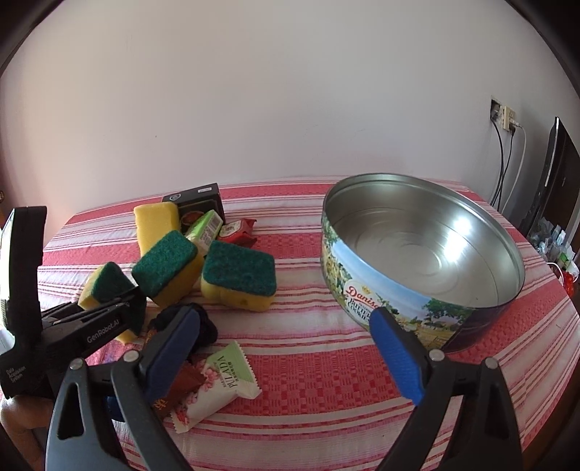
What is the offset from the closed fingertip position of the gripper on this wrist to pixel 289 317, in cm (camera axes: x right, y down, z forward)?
(0.4, 2.9, 6.8)

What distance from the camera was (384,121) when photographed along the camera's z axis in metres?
0.40

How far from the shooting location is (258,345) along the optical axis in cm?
17.5

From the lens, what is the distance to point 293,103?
0.37 m

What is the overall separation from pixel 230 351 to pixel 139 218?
0.646 feet

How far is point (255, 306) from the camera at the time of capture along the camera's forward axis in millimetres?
187

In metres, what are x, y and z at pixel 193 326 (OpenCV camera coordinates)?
(-0.043, 0.038, 0.095)

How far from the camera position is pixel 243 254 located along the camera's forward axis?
0.662 ft

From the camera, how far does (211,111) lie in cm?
36.5

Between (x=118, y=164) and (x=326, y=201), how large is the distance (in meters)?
0.49

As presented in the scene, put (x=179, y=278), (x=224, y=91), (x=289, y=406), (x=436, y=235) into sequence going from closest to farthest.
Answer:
(x=289, y=406) → (x=179, y=278) → (x=436, y=235) → (x=224, y=91)

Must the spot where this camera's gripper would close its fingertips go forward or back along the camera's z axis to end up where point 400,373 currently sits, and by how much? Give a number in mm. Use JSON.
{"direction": "back", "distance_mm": 61}

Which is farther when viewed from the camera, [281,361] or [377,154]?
[377,154]

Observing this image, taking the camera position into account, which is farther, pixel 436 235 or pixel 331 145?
pixel 331 145

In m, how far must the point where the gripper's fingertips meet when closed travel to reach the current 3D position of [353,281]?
0.07

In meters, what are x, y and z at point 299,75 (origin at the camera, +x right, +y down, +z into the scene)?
(0.030, -0.330, 0.335)

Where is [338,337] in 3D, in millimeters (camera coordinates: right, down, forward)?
(47, 79, 177)

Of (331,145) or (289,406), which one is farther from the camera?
(331,145)

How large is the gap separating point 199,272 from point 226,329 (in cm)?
6.0

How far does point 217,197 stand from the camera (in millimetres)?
289

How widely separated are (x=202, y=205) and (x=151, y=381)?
0.857 feet

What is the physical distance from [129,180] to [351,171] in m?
0.53

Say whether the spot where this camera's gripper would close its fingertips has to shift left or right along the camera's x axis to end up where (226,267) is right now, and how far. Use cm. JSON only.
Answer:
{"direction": "left", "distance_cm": 5.0}

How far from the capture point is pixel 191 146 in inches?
15.90

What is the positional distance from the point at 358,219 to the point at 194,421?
12.38 inches

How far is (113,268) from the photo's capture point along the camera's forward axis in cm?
15.4

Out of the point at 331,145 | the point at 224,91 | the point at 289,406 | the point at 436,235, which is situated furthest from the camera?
the point at 331,145
